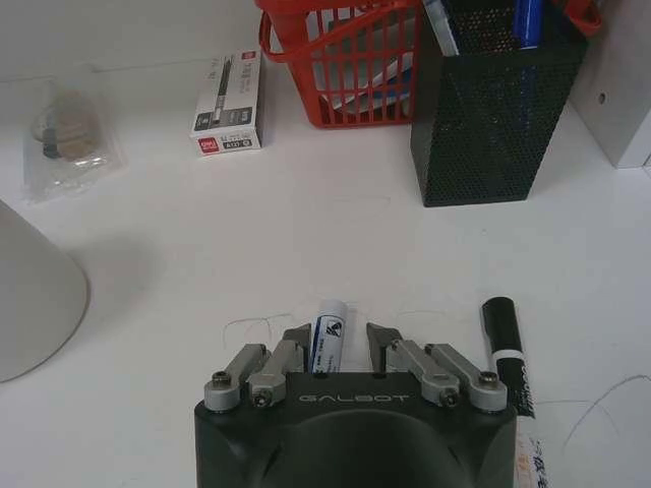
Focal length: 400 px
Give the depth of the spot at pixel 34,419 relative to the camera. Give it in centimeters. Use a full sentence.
The spot at pixel 34,419 appears at a camera distance of 22.1 centimeters.
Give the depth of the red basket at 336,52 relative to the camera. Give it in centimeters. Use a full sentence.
The red basket at 336,52 appears at a camera distance of 28.4 centimeters.
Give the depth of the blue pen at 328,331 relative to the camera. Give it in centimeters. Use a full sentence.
The blue pen at 328,331 appears at a camera distance of 21.6 centimeters.
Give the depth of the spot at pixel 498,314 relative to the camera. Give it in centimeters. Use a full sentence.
The spot at pixel 498,314 appears at a camera distance of 21.3 centimeters.
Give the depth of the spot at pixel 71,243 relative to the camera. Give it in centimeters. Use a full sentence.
The spot at pixel 71,243 appears at a camera distance of 30.2 centimeters.
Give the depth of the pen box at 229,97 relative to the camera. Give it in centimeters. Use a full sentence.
The pen box at 229,97 appears at a camera distance of 36.2 centimeters.
